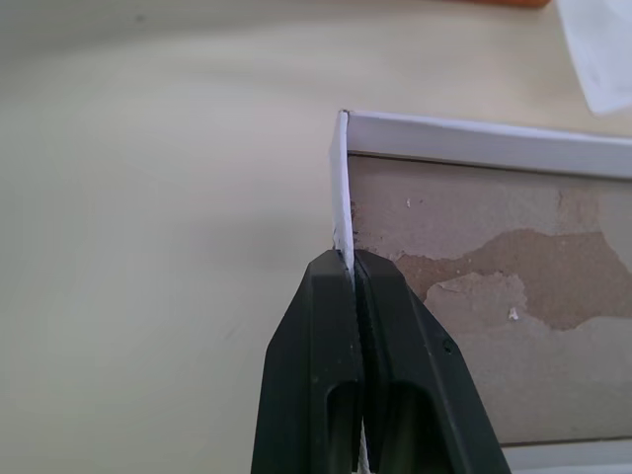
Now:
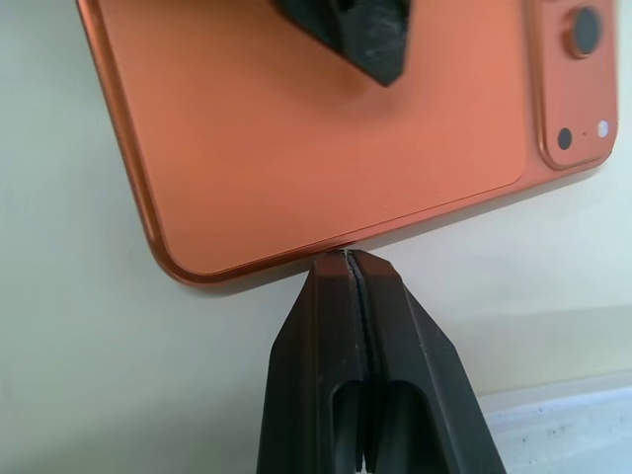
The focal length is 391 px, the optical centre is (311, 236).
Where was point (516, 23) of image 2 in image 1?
out of view
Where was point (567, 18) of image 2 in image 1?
out of view
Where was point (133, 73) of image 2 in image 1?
out of view
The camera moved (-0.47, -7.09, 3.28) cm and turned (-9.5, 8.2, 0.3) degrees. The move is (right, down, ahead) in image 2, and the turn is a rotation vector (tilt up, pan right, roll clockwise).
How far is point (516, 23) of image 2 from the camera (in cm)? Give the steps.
Same point in image 1: out of view, so can't triangulate
Depth ≈ 11.2 cm
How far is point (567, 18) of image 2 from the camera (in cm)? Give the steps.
Same point in image 1: out of view, so can't triangulate
Depth ≈ 12.1 cm
